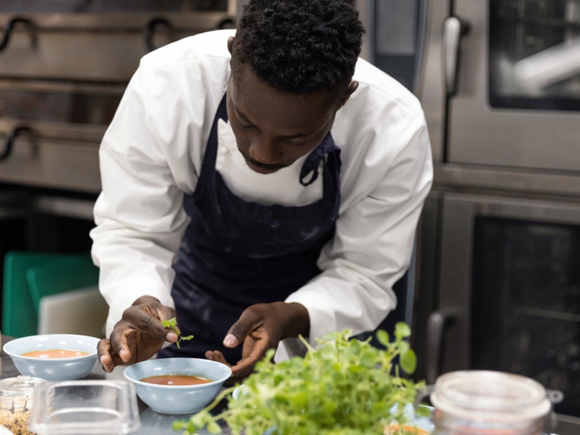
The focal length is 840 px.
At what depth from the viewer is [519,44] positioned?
214 cm

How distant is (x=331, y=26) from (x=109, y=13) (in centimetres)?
166

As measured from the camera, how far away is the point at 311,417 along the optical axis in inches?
29.8

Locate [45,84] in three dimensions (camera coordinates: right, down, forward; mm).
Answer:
(-844, -458, 2893)

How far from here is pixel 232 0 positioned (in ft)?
7.97

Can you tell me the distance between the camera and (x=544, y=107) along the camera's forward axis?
6.95 feet

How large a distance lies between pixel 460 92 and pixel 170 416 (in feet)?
4.53

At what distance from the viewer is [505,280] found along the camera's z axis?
7.31 feet

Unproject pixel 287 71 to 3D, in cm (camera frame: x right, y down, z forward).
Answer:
(0, -21, 118)

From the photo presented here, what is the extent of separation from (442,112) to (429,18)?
0.25 m

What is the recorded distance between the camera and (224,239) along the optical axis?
162 centimetres

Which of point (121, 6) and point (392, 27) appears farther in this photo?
point (121, 6)

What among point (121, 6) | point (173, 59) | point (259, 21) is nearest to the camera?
point (259, 21)

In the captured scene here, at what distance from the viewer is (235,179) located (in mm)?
1542

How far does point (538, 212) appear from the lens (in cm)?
212

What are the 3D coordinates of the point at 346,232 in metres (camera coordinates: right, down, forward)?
(0.11, 0.03, 1.59)

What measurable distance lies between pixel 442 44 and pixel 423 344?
2.64 ft

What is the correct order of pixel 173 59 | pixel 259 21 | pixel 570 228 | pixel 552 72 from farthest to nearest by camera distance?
1. pixel 570 228
2. pixel 173 59
3. pixel 259 21
4. pixel 552 72

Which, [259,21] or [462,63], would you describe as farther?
[462,63]

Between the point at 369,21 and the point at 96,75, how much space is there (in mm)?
966

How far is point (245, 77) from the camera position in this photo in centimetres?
124

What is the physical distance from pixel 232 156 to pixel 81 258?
1.68 m

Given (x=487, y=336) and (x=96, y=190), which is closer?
(x=487, y=336)
